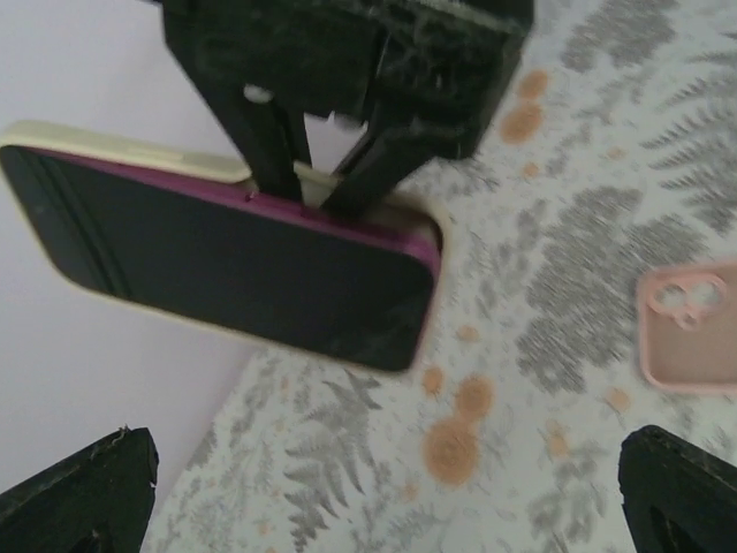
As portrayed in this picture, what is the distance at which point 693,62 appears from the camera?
351 millimetres

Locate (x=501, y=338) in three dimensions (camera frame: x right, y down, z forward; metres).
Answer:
(0.098, 0.045, 0.365)

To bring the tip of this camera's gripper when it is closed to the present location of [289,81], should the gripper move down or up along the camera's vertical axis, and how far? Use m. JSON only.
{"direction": "up", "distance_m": 0.069}

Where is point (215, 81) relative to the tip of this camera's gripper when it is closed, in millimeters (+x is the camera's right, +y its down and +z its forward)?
(-35, -75, 10)

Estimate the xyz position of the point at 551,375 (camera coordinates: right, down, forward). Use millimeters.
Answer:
(122, 66, 331)

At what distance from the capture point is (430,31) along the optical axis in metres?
0.069

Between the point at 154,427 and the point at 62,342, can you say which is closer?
the point at 62,342

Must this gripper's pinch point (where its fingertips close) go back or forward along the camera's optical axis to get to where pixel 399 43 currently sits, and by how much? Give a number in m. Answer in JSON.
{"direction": "back", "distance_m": 0.024}

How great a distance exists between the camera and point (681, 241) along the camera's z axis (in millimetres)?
311

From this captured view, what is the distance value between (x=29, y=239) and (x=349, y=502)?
0.325 metres

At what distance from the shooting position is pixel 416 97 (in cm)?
7.7

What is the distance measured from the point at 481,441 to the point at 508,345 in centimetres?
7.1

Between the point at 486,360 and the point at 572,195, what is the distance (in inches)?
5.51

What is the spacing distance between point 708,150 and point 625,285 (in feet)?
0.342

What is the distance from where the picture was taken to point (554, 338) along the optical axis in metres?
0.339

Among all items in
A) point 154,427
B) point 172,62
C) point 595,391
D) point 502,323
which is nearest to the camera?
point 595,391

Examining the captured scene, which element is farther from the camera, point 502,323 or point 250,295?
point 502,323

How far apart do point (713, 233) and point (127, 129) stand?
430mm

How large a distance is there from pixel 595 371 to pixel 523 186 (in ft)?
0.533

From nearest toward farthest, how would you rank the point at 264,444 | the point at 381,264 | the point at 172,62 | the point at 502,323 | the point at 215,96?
the point at 215,96 → the point at 381,264 → the point at 502,323 → the point at 172,62 → the point at 264,444

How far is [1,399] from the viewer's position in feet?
1.380

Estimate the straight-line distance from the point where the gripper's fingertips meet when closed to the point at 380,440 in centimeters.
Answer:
31.8

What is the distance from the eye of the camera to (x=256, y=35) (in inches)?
3.12

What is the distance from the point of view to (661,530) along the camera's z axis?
81mm

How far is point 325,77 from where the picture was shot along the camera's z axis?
8.5 centimetres

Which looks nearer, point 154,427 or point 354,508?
point 354,508

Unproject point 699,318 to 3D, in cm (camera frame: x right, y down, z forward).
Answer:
(19.5, 2.5, 28.7)
